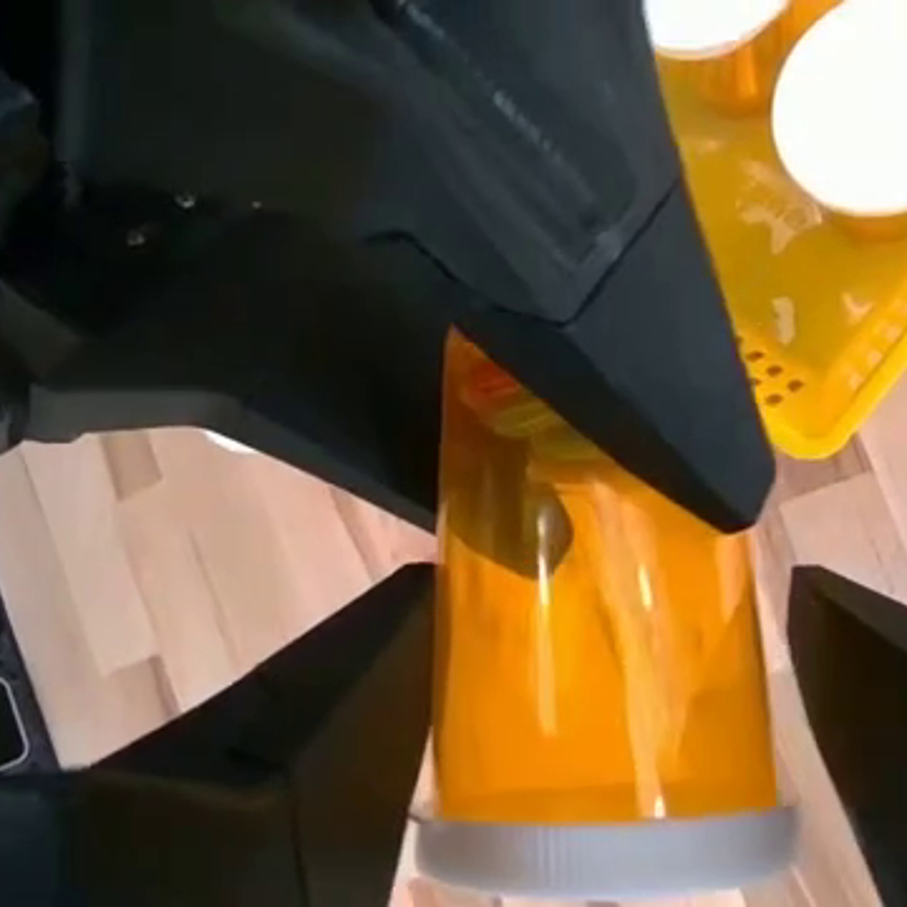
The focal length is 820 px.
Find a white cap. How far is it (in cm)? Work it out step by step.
Position in the image: (653, 857)
Edges: (419, 863), (794, 849)
Size in the image = √((794 − 419)² + (863 − 849)²) = 375 px
Actual size ≈ 4.0 cm
Depth = focal length × actual size / size in the image = 820 × 4.0 / 375 = 8.7 cm
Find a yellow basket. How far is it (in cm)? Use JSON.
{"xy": [840, 298], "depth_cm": 23.5}
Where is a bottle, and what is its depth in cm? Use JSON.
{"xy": [603, 757], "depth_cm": 8.6}
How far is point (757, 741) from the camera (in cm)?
9.2
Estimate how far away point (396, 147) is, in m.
0.065
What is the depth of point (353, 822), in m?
0.073
